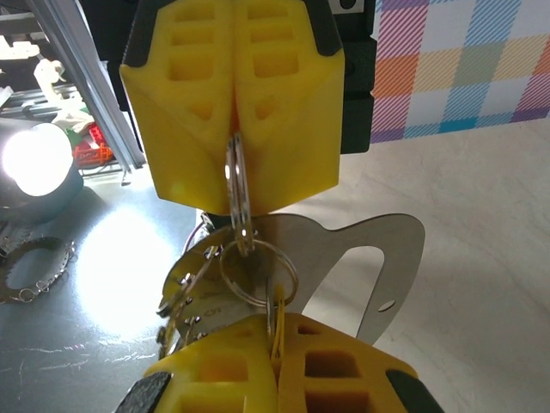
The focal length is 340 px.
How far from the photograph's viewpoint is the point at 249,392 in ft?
0.191

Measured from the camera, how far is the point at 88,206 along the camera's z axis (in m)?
0.712

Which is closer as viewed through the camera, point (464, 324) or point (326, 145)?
point (326, 145)

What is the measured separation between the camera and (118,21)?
111mm

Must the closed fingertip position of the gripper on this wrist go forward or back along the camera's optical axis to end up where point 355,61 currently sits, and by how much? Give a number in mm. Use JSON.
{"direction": "forward", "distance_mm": 34}

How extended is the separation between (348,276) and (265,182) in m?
0.496

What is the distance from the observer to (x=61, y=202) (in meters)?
0.677

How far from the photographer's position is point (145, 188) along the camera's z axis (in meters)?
0.734

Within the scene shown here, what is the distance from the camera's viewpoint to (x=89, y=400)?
17.66 inches

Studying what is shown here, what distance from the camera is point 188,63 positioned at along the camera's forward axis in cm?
7.6

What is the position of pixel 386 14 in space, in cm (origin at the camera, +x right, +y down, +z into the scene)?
(20.9, -35.0, 60.6)

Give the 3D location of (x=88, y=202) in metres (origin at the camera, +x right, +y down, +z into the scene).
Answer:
(-0.392, -0.011, 0.723)

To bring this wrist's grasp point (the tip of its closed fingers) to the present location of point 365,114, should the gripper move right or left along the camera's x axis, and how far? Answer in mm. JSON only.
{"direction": "right", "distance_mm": 36}

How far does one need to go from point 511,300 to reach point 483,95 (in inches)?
19.40

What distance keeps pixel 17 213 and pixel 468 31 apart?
967mm

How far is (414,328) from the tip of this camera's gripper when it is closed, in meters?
0.441

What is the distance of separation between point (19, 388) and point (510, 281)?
0.722 meters

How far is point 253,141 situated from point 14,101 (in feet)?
4.456

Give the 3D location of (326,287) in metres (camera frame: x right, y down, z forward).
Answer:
(0.085, 0.124, 0.523)

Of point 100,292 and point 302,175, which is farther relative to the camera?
point 100,292

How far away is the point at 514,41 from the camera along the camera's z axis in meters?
0.669

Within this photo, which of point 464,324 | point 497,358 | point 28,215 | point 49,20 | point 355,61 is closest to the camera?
point 355,61

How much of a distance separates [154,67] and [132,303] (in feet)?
1.781

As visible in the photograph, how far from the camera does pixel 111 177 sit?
0.773 meters

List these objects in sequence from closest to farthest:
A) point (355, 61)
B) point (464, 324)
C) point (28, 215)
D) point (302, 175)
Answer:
1. point (302, 175)
2. point (355, 61)
3. point (464, 324)
4. point (28, 215)

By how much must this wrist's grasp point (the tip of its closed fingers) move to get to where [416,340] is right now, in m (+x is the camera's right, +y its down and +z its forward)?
(0.195, 0.144, 0.361)

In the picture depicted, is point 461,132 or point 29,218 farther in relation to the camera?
point 461,132
